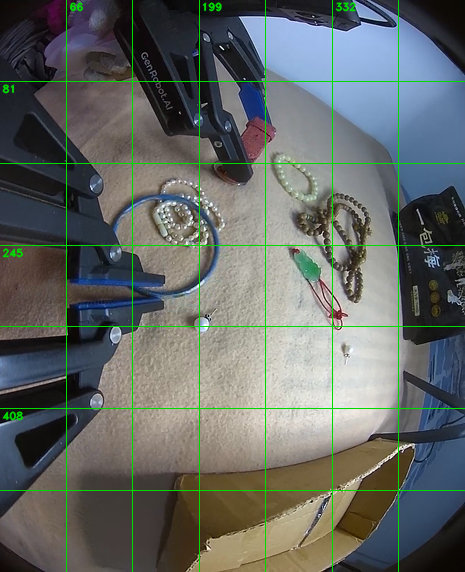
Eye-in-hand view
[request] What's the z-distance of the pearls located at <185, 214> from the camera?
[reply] 0.146 metres
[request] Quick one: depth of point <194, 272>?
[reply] 0.140 metres
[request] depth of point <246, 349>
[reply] 0.141 metres
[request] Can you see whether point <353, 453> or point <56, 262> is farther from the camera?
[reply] point <353, 453>
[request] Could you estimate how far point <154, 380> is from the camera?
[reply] 0.116 metres
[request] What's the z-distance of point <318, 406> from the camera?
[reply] 0.152 metres
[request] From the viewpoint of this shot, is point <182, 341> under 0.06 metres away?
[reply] no
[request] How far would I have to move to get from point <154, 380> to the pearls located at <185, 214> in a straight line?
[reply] 0.110 metres
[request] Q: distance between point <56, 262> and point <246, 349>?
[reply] 0.136 metres
